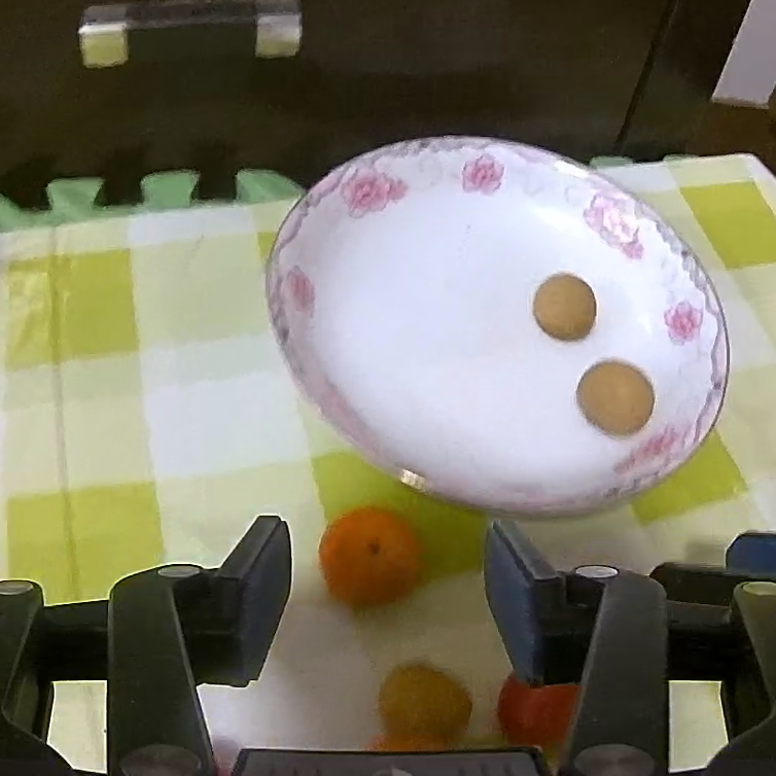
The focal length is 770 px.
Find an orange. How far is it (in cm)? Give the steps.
Position in the image: (371, 556)
Edge pixels: (318, 558), (423, 558)
Apparent size = 423 − 318 = 105 px
True size ≈ 3.3 cm
Depth = focal length × true size / apparent size = 770 × 3.3 / 105 = 24.2 cm
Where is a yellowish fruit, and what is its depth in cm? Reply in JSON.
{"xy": [422, 702], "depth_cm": 21.1}
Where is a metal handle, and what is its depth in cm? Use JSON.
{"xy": [187, 26], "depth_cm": 28.4}
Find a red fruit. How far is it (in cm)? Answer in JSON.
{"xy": [533, 710], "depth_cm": 21.3}
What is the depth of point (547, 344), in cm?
31.8
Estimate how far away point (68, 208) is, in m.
0.334
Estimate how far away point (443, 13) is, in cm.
32.4
